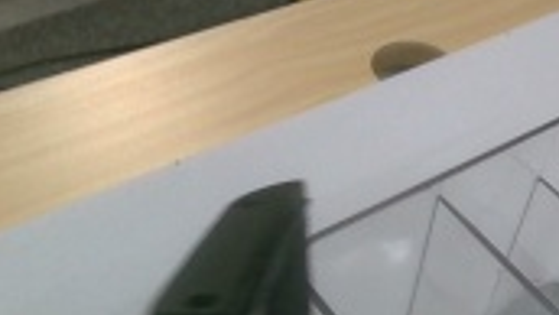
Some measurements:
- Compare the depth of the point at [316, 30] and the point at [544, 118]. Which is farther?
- I'd go with the point at [316, 30].
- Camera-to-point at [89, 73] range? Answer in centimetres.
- That's 37.8 cm.
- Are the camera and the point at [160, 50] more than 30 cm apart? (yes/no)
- Yes
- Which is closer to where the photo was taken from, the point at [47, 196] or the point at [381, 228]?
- The nearer one is the point at [381, 228].
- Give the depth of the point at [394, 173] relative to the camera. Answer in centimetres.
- Depth: 30.1 cm.
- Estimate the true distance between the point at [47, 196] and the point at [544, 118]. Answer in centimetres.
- Best guess: 22.7 cm.
